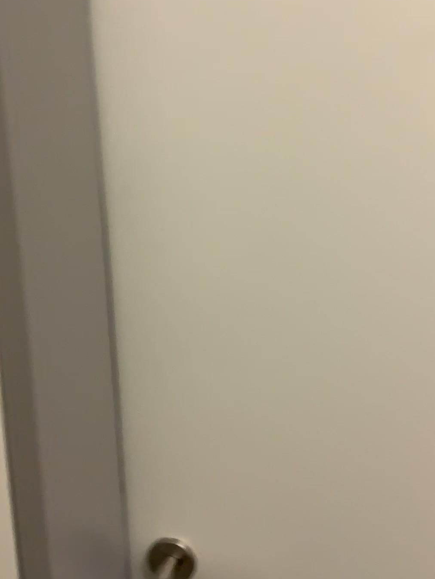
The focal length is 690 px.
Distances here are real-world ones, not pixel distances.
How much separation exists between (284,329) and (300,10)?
293 mm

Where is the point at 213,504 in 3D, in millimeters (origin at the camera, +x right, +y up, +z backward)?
(-4, -225, -742)

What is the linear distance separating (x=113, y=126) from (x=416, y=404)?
0.39 meters

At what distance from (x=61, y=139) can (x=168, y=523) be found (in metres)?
0.43

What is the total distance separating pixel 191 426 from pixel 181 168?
0.87 feet

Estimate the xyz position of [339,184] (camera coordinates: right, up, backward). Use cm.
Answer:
(11, 9, -62)

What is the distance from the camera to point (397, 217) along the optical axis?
0.61 meters

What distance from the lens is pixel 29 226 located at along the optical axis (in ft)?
1.79

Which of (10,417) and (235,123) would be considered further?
(235,123)

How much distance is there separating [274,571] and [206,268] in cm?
33

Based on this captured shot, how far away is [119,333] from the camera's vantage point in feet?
2.36

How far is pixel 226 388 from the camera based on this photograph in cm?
70

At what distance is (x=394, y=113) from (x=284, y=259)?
0.54ft

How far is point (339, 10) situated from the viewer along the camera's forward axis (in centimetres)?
58

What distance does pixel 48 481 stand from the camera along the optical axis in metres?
0.61

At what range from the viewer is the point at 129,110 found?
0.65 metres

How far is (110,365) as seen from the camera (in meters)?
0.73

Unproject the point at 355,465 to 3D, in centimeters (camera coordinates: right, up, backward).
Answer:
(13, -17, -69)

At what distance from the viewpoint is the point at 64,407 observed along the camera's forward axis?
64cm
